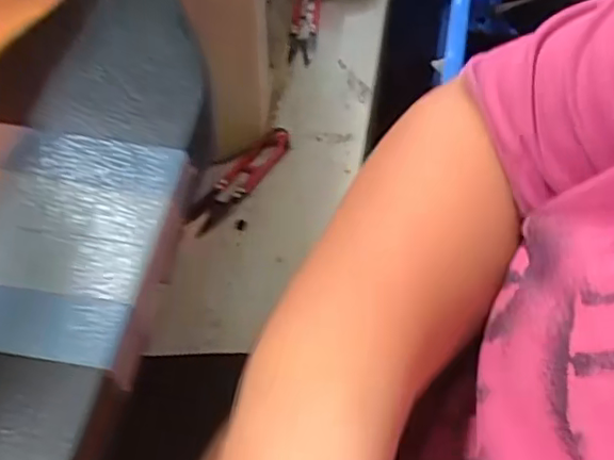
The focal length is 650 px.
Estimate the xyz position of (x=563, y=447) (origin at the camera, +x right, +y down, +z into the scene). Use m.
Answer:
(0.083, 0.071, 0.203)

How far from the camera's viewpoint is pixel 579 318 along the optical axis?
0.698 ft

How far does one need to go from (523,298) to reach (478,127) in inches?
3.52

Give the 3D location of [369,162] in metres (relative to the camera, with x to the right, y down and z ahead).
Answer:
(0.030, -0.032, 0.308)

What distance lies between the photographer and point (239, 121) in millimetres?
455

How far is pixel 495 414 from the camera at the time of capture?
231 mm

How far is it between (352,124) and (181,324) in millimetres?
198

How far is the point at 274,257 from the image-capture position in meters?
0.418

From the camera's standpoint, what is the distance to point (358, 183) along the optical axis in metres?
0.302

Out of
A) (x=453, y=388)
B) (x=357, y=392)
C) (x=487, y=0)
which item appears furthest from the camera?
(x=487, y=0)

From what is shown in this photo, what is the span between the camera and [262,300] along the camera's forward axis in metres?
0.400

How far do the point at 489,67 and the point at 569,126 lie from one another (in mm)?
69

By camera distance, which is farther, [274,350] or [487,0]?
[487,0]

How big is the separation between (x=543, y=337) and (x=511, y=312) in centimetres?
2.2

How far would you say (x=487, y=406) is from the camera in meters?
0.236

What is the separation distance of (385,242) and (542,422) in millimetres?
97

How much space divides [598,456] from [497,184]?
0.403 feet

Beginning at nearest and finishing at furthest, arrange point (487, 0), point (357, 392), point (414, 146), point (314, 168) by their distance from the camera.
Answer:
point (357, 392), point (414, 146), point (314, 168), point (487, 0)

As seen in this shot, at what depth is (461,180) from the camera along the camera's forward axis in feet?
0.921

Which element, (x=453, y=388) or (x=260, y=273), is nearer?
(x=453, y=388)

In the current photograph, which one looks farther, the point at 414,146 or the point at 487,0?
the point at 487,0

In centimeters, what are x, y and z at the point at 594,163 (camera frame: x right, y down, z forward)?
(10.9, -2.5, 23.9)

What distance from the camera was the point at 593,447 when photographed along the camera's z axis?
0.195 meters
